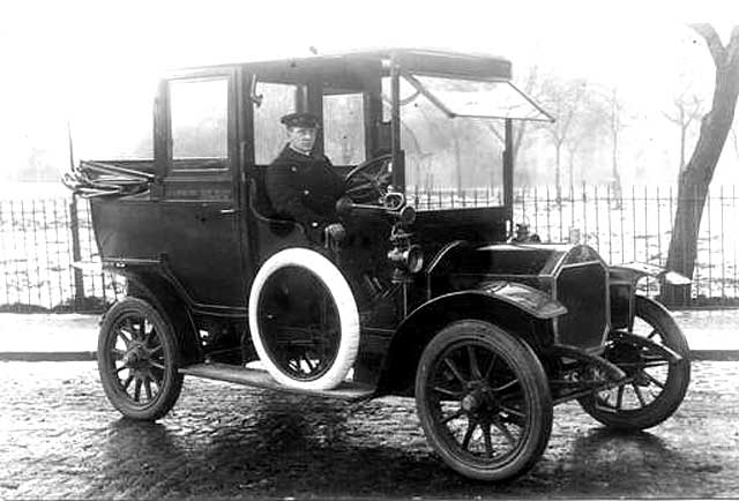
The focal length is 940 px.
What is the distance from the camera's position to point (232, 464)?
5.08 meters

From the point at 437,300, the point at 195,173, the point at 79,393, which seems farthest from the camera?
the point at 79,393

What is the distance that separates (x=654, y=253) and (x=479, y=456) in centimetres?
1023

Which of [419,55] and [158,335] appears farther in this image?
[158,335]

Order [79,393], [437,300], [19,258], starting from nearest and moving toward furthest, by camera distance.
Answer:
[437,300], [79,393], [19,258]

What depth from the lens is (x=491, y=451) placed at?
185 inches

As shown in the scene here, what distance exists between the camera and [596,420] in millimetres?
5930

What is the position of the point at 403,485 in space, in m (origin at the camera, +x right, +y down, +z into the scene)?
(0.17, 1.17, 4.66)

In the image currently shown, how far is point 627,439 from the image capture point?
5492mm

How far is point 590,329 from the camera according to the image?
5207mm

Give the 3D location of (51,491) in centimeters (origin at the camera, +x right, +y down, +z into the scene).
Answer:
(-158, 120, 466)

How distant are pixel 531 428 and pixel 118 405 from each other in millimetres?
3087

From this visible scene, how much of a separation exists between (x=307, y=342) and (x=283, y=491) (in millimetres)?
1186

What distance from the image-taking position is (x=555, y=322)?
488 cm

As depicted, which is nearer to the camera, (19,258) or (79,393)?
(79,393)

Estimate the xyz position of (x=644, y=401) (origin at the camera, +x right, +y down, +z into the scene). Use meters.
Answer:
(1.74, 0.95, 5.90)

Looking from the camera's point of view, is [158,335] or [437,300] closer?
[437,300]

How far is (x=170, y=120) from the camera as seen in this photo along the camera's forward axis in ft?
19.2

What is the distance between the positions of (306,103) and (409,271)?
1.64m

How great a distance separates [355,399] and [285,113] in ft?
6.51

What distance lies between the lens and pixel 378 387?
5047 mm

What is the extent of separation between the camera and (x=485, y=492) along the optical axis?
454 cm

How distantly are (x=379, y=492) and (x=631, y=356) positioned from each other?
191cm
